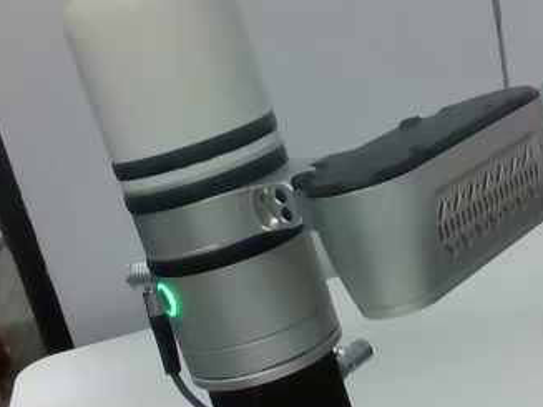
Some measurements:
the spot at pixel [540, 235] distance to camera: 0.78 m
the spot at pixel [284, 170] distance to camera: 0.34 m
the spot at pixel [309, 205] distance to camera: 0.33 m
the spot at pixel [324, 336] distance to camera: 0.35 m
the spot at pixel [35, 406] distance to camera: 0.71 m
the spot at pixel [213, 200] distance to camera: 0.33 m
